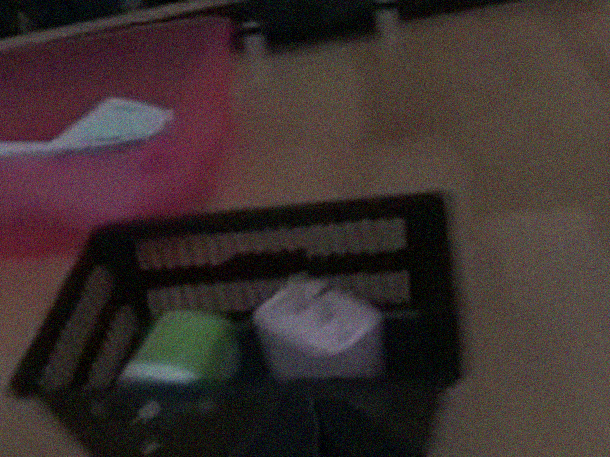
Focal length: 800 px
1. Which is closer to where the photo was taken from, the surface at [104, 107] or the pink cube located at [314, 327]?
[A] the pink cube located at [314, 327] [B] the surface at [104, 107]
[A] the pink cube located at [314, 327]
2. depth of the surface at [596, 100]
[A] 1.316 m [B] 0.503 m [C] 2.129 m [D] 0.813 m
[B] 0.503 m
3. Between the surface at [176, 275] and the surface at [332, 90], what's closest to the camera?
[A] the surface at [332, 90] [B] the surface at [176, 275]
[B] the surface at [176, 275]
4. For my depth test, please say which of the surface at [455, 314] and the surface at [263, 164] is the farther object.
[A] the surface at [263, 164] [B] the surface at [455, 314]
[A] the surface at [263, 164]
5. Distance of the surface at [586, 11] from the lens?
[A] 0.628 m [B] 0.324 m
[A] 0.628 m
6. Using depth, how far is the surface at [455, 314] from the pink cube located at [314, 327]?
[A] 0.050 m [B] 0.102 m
[A] 0.050 m
